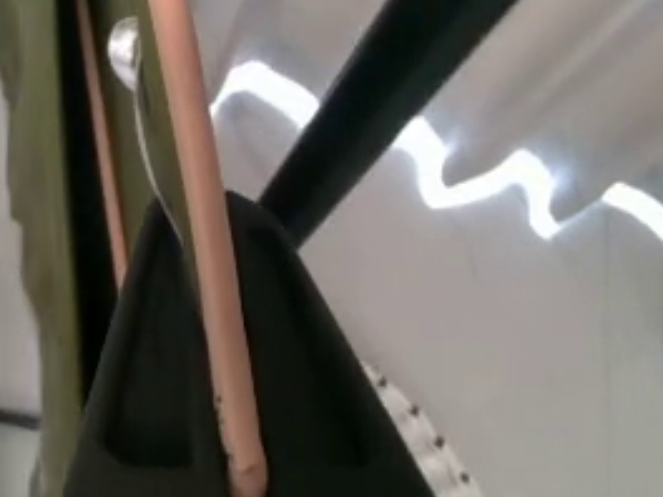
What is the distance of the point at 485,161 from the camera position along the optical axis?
1432mm

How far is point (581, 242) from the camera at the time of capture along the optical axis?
4.878ft

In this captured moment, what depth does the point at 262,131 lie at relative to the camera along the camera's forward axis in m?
1.368

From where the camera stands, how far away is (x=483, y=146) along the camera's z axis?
4.678ft

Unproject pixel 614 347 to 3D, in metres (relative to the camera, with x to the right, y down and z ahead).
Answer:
(0.437, 0.158, 1.438)

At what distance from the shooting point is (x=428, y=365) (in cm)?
131.5

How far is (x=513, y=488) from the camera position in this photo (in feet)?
4.246

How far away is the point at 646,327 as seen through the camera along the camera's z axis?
4.835ft

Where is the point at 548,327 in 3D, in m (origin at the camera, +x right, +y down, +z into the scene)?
(0.333, 0.125, 1.409)

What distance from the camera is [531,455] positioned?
132.2cm

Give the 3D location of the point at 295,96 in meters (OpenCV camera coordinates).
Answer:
(-0.066, -0.257, 1.381)

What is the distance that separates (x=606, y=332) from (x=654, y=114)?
1.167 feet

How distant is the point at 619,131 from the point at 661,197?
9.29 inches

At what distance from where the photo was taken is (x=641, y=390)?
4.683 feet
